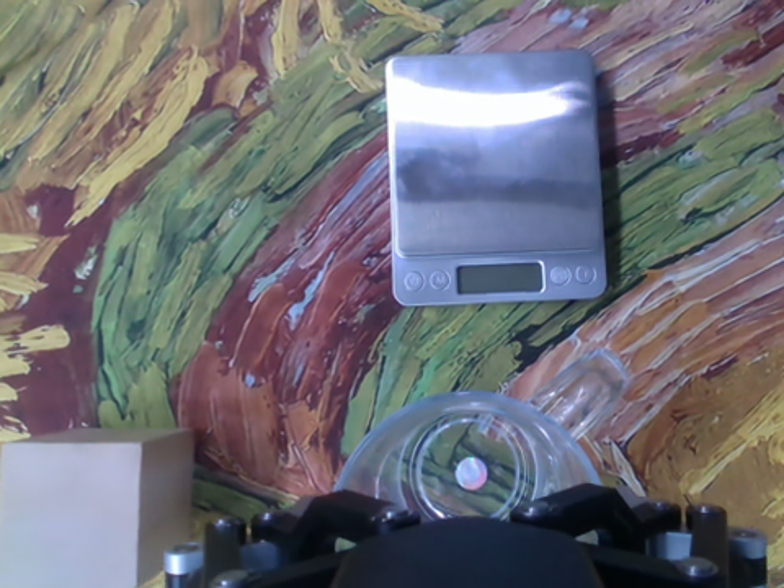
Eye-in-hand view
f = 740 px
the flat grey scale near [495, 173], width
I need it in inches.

~4.2 inches

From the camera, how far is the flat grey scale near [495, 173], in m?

~0.366 meters

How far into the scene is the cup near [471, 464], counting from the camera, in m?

~0.358 meters

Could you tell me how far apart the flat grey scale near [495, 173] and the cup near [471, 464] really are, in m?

~0.143 meters

